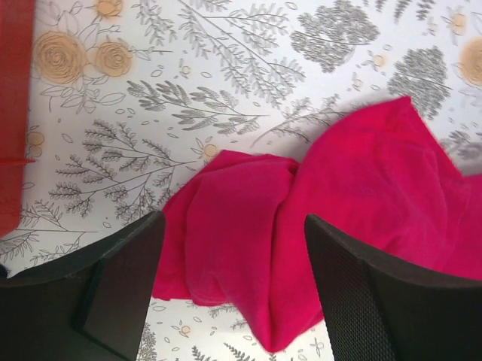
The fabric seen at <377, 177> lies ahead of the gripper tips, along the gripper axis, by 0.068 metres.
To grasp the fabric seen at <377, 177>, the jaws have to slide right.
